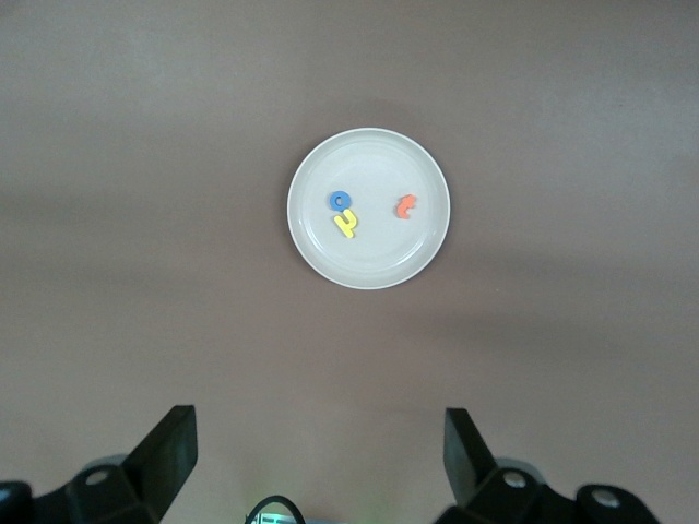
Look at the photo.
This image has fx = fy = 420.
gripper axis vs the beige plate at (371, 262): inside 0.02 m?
no
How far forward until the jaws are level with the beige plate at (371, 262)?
396 mm
